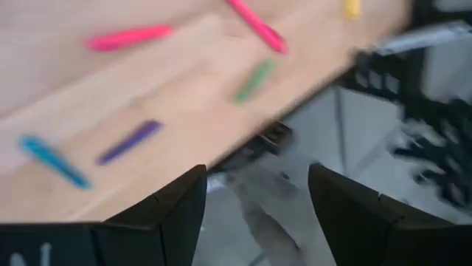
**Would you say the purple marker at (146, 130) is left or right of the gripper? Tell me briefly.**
Going by the photo, left.

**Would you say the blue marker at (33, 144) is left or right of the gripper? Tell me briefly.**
Going by the photo, left.

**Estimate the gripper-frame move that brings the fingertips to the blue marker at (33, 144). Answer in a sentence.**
In the end effector's frame, the offset from the fingertips to the blue marker at (33, 144) is 22.8 cm to the left, 4.0 cm down and 13.6 cm forward.

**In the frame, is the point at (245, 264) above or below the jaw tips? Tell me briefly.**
In the frame, the point at (245, 264) is below the jaw tips.

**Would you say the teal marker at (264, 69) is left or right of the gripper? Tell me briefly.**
Going by the photo, right.

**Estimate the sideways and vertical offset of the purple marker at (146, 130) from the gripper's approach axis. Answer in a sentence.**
It's 12.8 cm to the left and 4.3 cm down in the gripper's frame.

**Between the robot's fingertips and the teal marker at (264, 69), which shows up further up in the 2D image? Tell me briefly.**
The teal marker at (264, 69) is further up in the 2D image.

